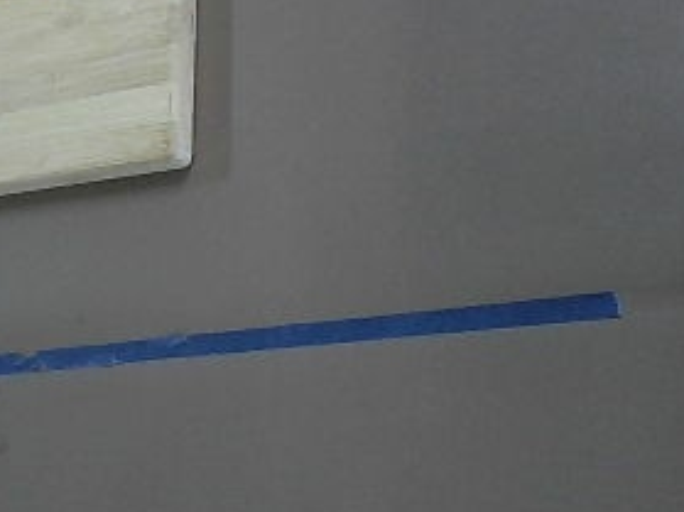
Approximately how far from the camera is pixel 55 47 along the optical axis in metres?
0.537

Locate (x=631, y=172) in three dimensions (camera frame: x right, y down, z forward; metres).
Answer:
(0.110, -0.032, 0.433)

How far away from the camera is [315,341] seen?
0.471 meters

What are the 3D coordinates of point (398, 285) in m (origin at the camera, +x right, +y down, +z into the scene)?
(0.023, 0.012, 0.461)

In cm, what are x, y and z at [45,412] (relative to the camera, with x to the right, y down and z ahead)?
(-13.5, 7.1, 51.6)

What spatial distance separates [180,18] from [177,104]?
4.2 cm

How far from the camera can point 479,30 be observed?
0.470 metres

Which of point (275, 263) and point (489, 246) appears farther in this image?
point (275, 263)

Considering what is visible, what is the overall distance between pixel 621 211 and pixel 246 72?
0.182 m

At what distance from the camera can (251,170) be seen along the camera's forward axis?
1.639 ft

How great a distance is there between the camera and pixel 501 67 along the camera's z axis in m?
0.463

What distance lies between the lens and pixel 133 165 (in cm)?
50.9

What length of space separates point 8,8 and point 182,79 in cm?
11.1

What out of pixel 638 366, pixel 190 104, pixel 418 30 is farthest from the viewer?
pixel 190 104

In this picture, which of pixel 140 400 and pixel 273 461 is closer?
pixel 273 461

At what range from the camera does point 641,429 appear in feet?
1.356

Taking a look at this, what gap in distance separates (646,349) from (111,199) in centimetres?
25.1

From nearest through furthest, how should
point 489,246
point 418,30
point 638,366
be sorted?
point 638,366
point 489,246
point 418,30

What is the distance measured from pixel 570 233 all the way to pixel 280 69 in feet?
0.501

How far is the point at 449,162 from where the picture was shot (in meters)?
0.463

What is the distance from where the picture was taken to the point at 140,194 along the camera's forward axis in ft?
1.705

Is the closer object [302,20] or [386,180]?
[386,180]

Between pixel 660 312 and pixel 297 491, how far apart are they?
159 mm
